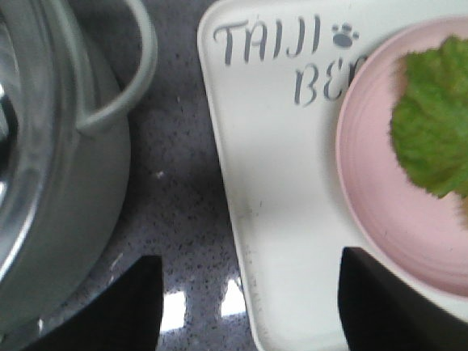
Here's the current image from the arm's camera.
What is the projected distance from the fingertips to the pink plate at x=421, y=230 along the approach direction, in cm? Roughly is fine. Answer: 15 centimetres
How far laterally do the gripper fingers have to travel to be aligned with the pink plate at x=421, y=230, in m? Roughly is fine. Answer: 0.13 metres to the right
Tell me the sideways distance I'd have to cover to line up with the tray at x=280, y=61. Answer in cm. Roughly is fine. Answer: 3 centimetres to the right
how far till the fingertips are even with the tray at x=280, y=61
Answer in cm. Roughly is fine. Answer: 20 centimetres
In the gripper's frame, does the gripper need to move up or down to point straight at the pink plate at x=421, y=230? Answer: down
